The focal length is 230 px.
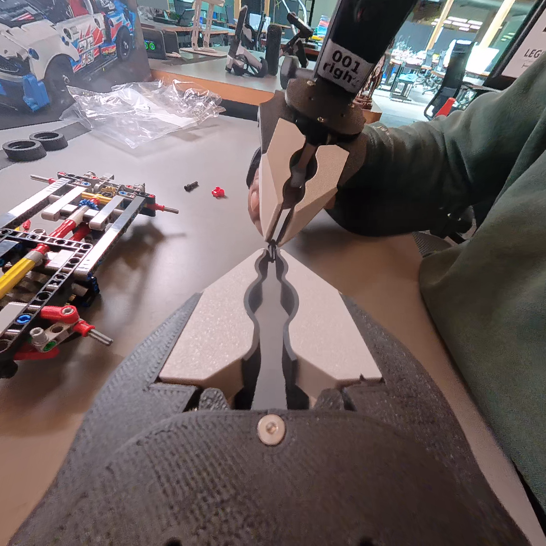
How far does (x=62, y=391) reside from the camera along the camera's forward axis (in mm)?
146

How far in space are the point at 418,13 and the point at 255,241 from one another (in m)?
7.02

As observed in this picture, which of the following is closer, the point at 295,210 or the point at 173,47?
the point at 295,210

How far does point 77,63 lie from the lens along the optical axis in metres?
0.42

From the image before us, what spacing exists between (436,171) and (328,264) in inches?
8.50

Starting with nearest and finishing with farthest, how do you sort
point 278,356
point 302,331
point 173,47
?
1. point 302,331
2. point 278,356
3. point 173,47

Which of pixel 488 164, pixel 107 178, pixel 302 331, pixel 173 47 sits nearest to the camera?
pixel 302 331

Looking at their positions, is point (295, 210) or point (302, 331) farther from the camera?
point (295, 210)

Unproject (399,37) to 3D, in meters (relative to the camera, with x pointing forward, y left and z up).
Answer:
(4.426, -2.454, 4.558)

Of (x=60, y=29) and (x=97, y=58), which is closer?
(x=60, y=29)

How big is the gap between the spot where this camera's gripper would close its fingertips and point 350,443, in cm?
11.7

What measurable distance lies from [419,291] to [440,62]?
639.7 centimetres

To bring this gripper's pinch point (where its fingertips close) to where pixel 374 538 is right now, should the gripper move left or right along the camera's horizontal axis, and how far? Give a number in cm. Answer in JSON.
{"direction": "right", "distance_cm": 1.7}

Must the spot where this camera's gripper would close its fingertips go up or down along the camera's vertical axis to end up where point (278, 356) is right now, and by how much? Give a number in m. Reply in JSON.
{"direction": "down", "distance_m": 0.080}

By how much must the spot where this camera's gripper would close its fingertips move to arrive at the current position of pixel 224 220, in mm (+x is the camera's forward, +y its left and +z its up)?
(137, 61, 52)

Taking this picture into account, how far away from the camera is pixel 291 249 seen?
0.27 meters

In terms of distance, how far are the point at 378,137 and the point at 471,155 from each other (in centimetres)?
12.3

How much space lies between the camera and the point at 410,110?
12.962 ft

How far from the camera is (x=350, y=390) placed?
62 millimetres

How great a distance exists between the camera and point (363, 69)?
179mm

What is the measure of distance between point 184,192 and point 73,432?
0.28 metres

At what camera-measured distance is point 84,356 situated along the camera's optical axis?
16.2cm

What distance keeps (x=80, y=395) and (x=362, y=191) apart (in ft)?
1.25

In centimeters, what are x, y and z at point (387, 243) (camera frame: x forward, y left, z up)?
(30.1, -15.0, 3.9)

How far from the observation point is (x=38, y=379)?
0.487ft

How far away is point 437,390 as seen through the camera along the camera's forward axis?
0.205ft

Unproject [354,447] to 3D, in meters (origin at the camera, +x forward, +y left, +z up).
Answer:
(0.047, -0.017, -0.036)
